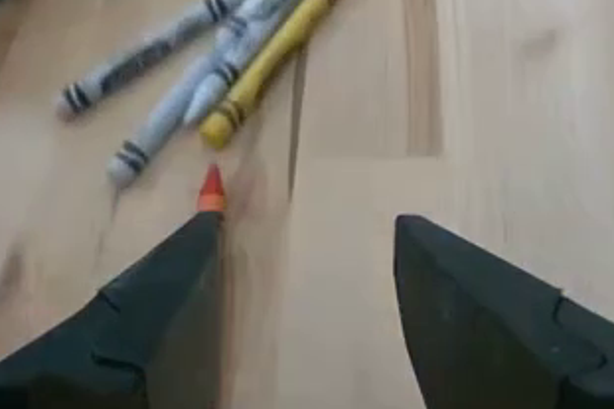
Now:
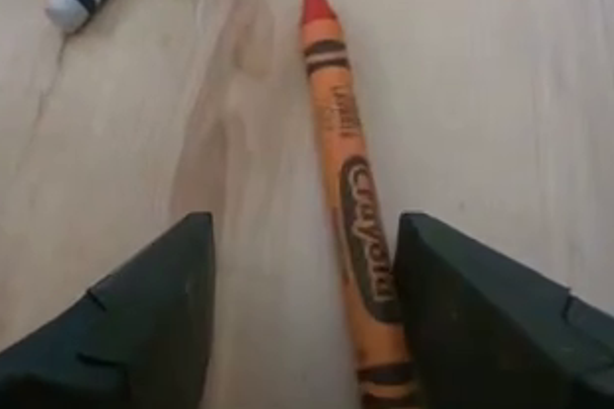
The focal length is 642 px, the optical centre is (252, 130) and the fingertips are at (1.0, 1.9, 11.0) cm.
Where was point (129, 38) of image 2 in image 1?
[164, 191]
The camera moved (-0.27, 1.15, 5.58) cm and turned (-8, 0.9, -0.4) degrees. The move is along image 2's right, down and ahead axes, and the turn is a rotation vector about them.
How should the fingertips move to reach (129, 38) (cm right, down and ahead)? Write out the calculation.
Match in image 1: (164, 191)
Lens distortion: small
With the camera's turn undone = (164, 191) rotated by (8, -0.9, 0.4) degrees = (154, 101)
Shift in y = 101 - 38 = 63 px
Pixels from centre = 101 - 130 = -29 px
Depth = (focal length * move down - pixels from centre * move ahead) / shift = (642 * 1.15 - (-29) * 5.58) / 63 = (738.3 - (-161.82)) / 63 = 900.12 / 63 = 14.3 cm
Right of the camera = (x - centre x) * depth / focal length = (129 - 252) * 14.3 / 642 = -2.7 cm
Down from the camera = (y - centre y) * depth / focal length = (38 - 130) * 14.3 / 642 = -2.0 cm
Offset = (right, down, depth) - fingertips = (-2.7, -2.0, 14.3) - (1.0, 1.9, 11.0) = (-3.7, -3.9, 3.3) cm
Between the fingers? no
